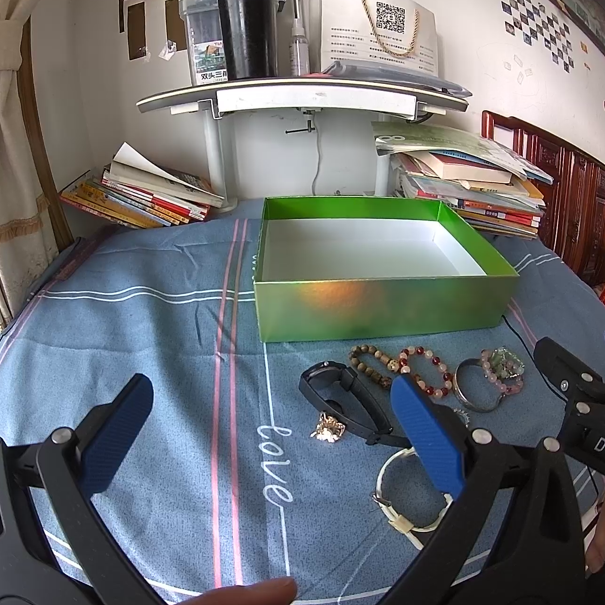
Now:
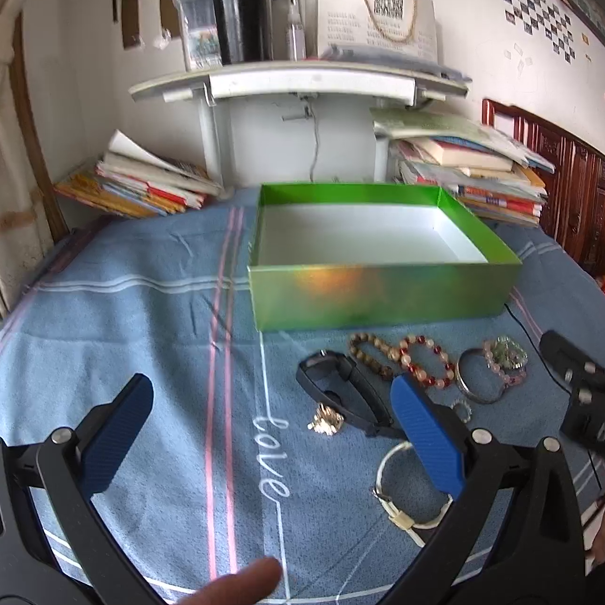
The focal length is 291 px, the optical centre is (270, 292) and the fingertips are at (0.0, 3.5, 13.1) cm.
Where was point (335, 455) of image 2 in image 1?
[337, 462]
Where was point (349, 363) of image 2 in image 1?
[351, 374]
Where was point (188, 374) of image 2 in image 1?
[194, 384]
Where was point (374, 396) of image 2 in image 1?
[374, 405]
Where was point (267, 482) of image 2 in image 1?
[271, 487]
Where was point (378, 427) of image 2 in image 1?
[378, 435]
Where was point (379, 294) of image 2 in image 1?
[380, 306]
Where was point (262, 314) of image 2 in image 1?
[266, 325]
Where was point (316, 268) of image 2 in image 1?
[319, 281]
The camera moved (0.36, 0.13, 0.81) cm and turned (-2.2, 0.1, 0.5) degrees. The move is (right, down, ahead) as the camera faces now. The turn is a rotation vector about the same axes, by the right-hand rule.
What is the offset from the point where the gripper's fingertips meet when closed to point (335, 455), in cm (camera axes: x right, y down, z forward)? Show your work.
Same point in image 1: (337, 462)
Lens distortion: too large to triangulate
Depth ≈ 17.7 cm
Right of the camera ≈ 4.6 cm
Down from the camera ≈ 11.4 cm
Offset = (right, down, depth) − fingertips = (4.6, 11.4, 17.7) − (0.0, 3.5, 13.1) = (4.6, 7.9, 4.6) cm
Between the fingers? no
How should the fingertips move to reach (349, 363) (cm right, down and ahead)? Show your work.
Same point in image 1: (351, 374)
Lens distortion: small
Without the rotation = (351, 374) rotated by (2.2, -0.1, -0.5) degrees = (350, 361)
Parallax in y = 361 − 363 = -2 px, too small to triangulate
Depth ≈ 21.2 cm
Right of the camera ≈ 6.1 cm
Down from the camera ≈ 5.5 cm
Offset = (right, down, depth) − fingertips = (6.1, 5.5, 21.2) − (0.0, 3.5, 13.1) = (6.1, 2.0, 8.1) cm
Between the fingers? no
